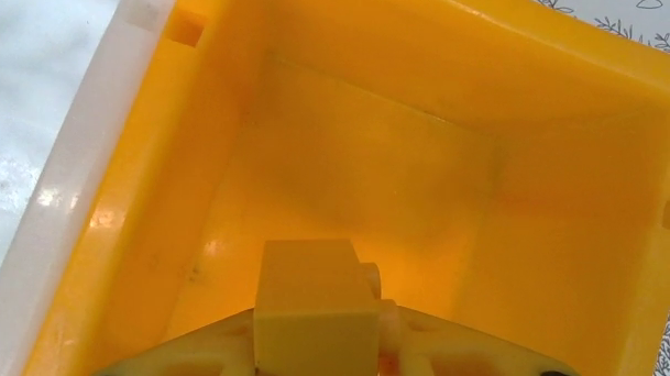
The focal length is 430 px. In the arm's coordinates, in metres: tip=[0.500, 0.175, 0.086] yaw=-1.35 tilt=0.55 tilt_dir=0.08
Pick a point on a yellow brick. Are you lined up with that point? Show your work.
Yellow brick: pixel (307, 301)
Where the gripper would land: (326, 328)
Offset right in the image ≈ -0.005 m
Offset up in the image ≈ 0.010 m
Image right, in the arm's axes = (cos(yaw), sin(yaw)) = (cos(-1.35), sin(-1.35)) = (0.219, -0.976)
Image up, in the arm's axes = (-sin(yaw), cos(yaw)) = (0.976, 0.219)
Move = offset right · image right + offset up · image up = -0.005 · (0.219, -0.976) + 0.010 · (0.976, 0.219) = (0.009, 0.007) m
Target = tip + move = (0.500, 0.175) + (0.009, 0.007) = (0.509, 0.182) m
Length of the move = √(0.009² + 0.007²) = 0.011 m
Lined up (within 0.02 m)? 0.011 < 0.02, so yes
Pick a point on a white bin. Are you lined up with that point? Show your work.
White bin: pixel (32, 66)
Where the gripper would land: (326, 328)
Offset right in the image ≈ -0.100 m
Offset up in the image ≈ 0.079 m
Image right, in the arm's axes = (cos(yaw), sin(yaw)) = (cos(-1.35), sin(-1.35)) = (0.219, -0.976)
Image up, in the arm's axes = (-sin(yaw), cos(yaw)) = (0.976, 0.219)
Move = offset right · image right + offset up · image up = -0.100 · (0.219, -0.976) + 0.079 · (0.976, 0.219) = (0.055, 0.115) m
Target = tip + move = (0.500, 0.175) + (0.055, 0.115) = (0.555, 0.290) m
Length of the move = √(0.055² + 0.115²) = 0.127 m
Lined up (within 0.02 m)? 0.127 ≥ 0.02, so no
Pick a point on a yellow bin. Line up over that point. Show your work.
Yellow bin: pixel (406, 44)
Where the gripper would land: (326, 328)
Offset right in the image ≈ 0.022 m
Offset up in the image ≈ 0.068 m
Image right, in the arm's axes = (cos(yaw), sin(yaw)) = (cos(-1.35), sin(-1.35)) = (0.219, -0.976)
Image up, in the arm's axes = (-sin(yaw), cos(yaw)) = (0.976, 0.219)
Move = offset right · image right + offset up · image up = 0.022 · (0.219, -0.976) + 0.068 · (0.976, 0.219) = (0.071, -0.007) m
Target = tip + move = (0.500, 0.175) + (0.071, -0.007) = (0.571, 0.168) m
Length of the move = √(0.071² + (-0.007)²) = 0.071 m
Lined up before the move (within 0.02 m)? 0.071 ≥ 0.02, so no
